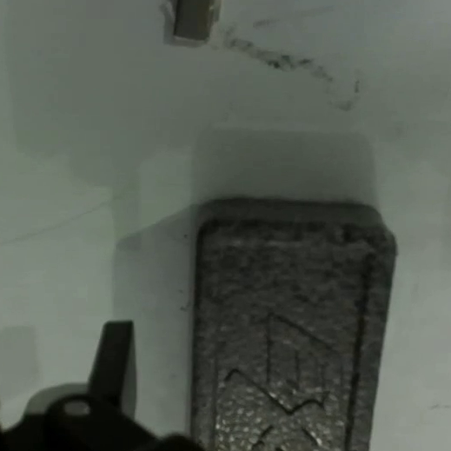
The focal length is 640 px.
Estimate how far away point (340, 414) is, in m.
0.17
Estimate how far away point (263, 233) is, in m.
0.16
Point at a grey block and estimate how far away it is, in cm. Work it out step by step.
Position in the image: (295, 257)
Edges: (193, 341), (382, 350)
Span in the image = √((382 − 193)² + (350 − 341)²) = 189 px
Actual span ≈ 4.9 cm
Distance = focal length × actual span ÷ span in the image = 640 × 4.9 ÷ 189 = 16.6 cm
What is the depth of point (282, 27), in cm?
17.3
